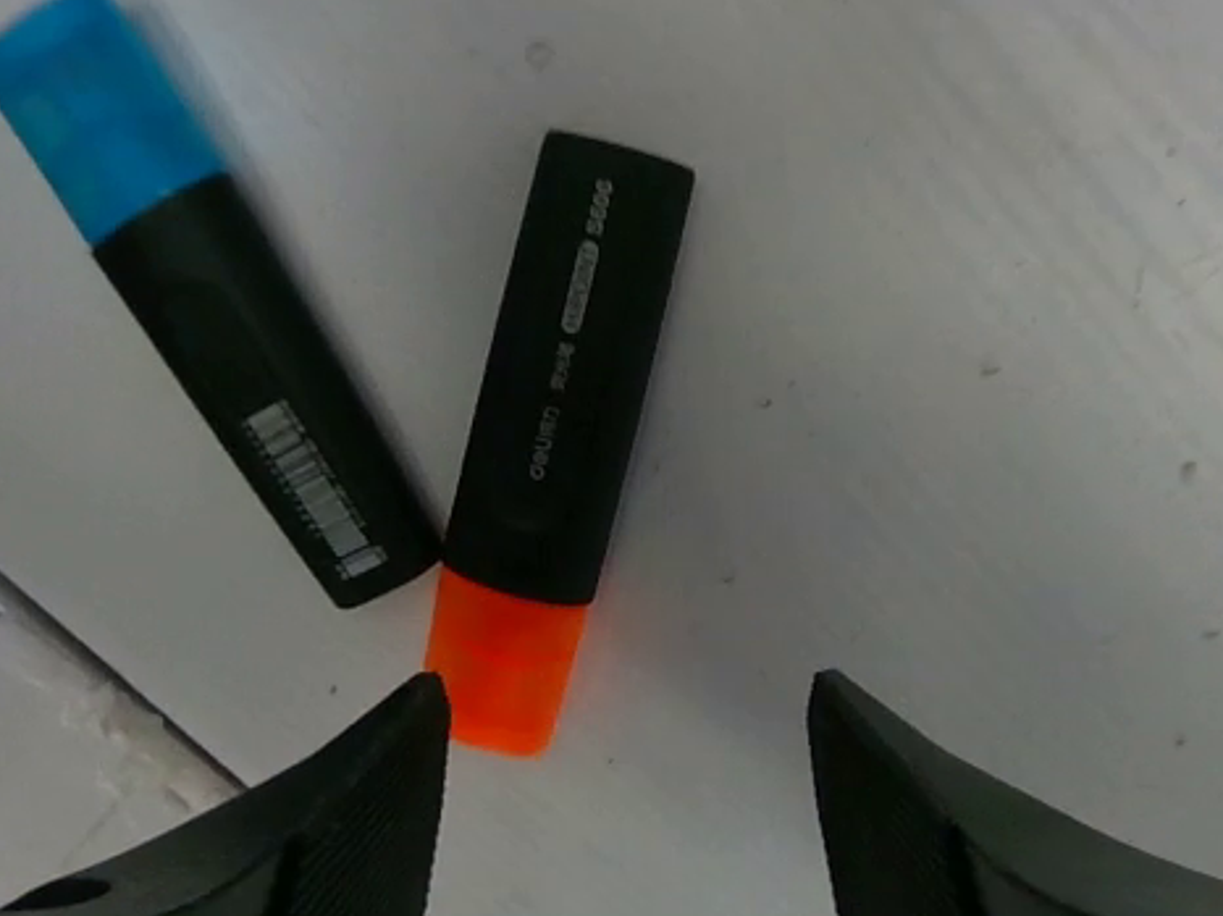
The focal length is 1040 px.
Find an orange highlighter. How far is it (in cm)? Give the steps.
Pixel: (555, 431)
Endpoints: (477, 748), (621, 148)
Span in pixels = √((621 - 477)² + (748 - 148)²) = 617 px
Actual span ≈ 10.3 cm
Depth = focal length × actual span / span in pixels = 1040 × 10.3 / 617 = 17.4 cm
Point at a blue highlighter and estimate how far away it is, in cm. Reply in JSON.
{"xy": [200, 287], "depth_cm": 16.3}
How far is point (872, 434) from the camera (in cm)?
17.1
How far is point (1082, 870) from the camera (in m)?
0.080
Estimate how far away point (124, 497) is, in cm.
19.6
